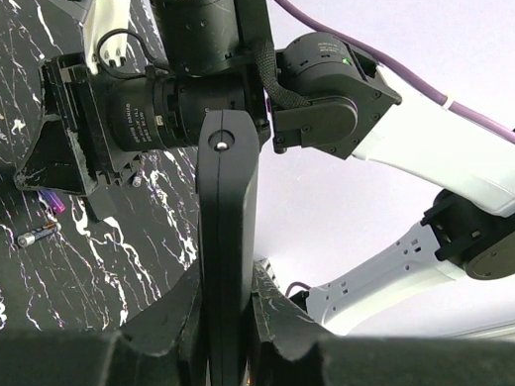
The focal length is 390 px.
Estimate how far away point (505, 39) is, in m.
0.666
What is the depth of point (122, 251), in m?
0.430
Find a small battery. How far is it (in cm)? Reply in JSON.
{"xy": [27, 240], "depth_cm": 31.1}
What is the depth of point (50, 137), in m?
0.295
